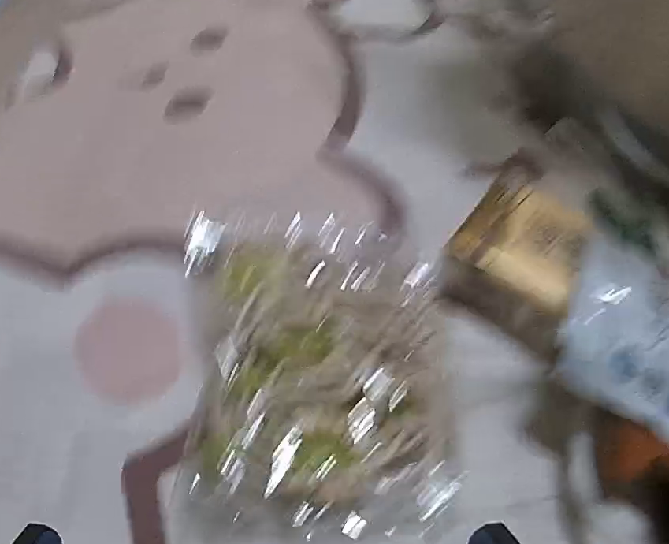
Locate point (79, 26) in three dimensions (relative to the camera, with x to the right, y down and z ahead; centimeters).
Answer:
(-17.7, -20.1, 30.0)

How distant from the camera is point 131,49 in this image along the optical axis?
0.947 feet

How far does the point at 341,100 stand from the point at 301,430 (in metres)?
0.184

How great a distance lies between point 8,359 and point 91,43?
9.70 inches

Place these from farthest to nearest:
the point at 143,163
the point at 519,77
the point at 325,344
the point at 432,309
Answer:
the point at 519,77
the point at 143,163
the point at 432,309
the point at 325,344

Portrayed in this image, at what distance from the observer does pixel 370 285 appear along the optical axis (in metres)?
0.172

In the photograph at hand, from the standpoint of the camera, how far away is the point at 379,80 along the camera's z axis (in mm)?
263

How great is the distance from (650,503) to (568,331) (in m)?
0.061

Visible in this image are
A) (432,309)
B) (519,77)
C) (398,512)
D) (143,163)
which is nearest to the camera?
(398,512)

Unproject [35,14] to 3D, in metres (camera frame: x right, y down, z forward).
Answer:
(-0.284, -0.293, 0.385)

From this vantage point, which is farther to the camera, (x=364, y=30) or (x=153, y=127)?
(x=364, y=30)

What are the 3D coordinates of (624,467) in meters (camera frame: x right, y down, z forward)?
(0.086, 0.049, 0.113)

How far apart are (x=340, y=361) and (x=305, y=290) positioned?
2.8cm

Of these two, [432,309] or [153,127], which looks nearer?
[432,309]

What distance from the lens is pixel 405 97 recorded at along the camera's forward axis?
0.834 ft

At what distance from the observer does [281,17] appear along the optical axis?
0.302 meters

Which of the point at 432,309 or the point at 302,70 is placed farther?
the point at 302,70

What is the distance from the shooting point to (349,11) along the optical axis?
0.991 ft

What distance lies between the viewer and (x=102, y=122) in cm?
24.0

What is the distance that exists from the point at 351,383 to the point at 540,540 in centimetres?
7.6

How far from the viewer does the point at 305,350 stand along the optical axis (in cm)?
14.3

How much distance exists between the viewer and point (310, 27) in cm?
29.5

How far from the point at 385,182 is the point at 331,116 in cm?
5.3
